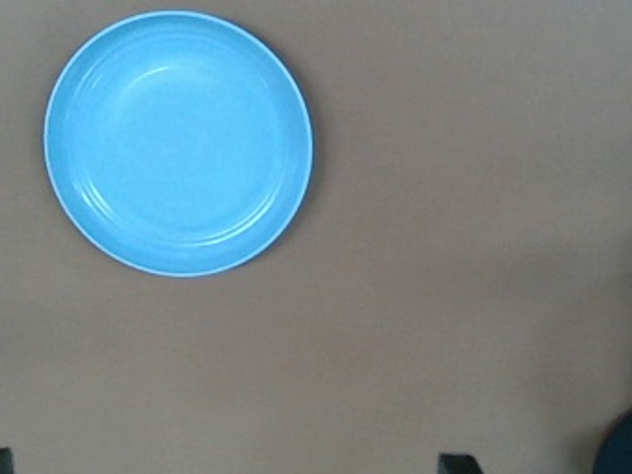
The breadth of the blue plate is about 20.0 cm.
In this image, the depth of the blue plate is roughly 54.8 cm.
